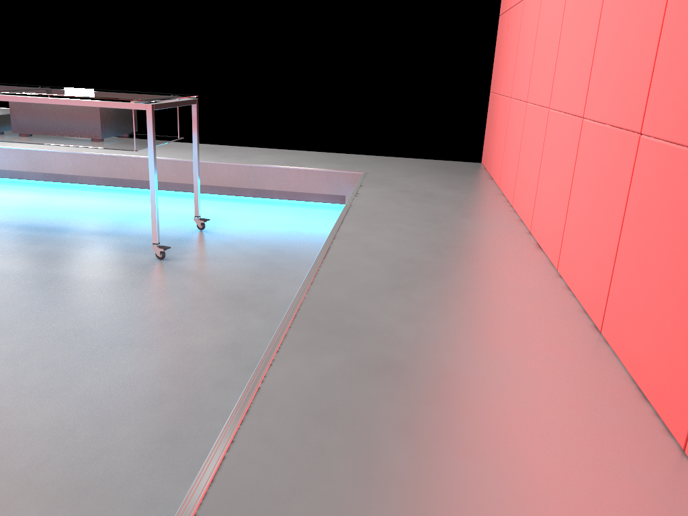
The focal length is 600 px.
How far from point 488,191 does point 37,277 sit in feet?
7.46

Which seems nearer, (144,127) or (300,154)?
(300,154)

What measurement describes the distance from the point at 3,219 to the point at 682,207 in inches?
125

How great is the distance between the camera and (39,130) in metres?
2.71

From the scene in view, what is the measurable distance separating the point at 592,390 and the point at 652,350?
141 mm

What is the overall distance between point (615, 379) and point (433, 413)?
1.47 ft

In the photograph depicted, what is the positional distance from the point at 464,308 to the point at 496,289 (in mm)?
208

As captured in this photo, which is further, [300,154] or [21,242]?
[300,154]

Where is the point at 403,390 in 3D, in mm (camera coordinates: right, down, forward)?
(119, 266, 1194)

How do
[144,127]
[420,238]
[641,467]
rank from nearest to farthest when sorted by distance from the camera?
[641,467] → [420,238] → [144,127]

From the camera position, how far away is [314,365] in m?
1.27

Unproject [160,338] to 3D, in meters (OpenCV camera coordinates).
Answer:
(-0.59, 0.26, 1.92)

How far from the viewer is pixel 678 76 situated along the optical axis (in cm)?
119

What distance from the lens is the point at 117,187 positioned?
409 centimetres

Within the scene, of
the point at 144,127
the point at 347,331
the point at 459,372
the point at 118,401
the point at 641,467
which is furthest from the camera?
the point at 144,127

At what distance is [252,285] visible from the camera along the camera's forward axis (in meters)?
2.42

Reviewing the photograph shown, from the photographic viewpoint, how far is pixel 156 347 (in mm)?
1861

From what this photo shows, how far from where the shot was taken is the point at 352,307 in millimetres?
1597

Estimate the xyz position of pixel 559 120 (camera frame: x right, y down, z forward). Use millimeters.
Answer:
(771, -492, 2134)

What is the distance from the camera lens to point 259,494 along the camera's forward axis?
0.89 metres

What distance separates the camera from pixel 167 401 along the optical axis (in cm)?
157

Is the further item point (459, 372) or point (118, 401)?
point (118, 401)

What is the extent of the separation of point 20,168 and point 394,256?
9.94 ft
